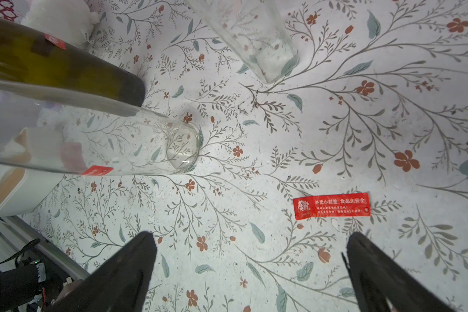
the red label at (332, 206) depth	21 centimeters
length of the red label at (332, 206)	7 centimeters
